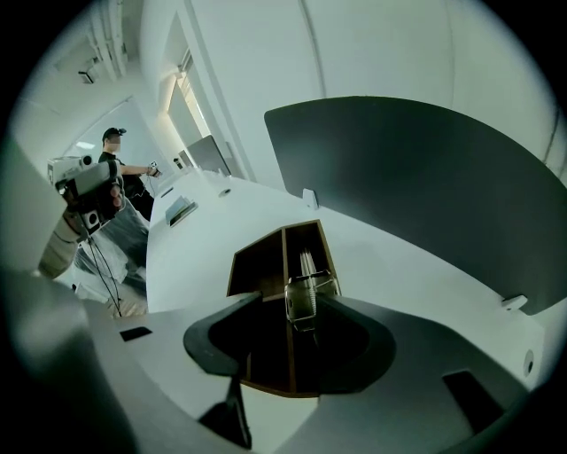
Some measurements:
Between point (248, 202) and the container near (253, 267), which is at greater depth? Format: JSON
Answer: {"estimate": "point (248, 202)"}
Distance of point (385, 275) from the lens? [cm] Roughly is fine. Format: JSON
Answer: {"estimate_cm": 21}
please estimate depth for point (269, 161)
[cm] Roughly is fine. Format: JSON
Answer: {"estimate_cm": 55}
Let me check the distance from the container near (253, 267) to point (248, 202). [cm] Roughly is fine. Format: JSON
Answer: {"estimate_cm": 29}
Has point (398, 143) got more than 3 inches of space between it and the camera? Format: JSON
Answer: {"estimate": true}
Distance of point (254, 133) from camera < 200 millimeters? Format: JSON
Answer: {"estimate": false}
